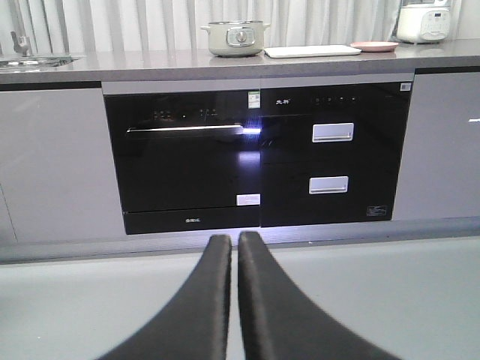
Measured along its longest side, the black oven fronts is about 1.2 metres.
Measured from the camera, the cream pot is 1.5 metres away.
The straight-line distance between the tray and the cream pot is 0.3 metres.
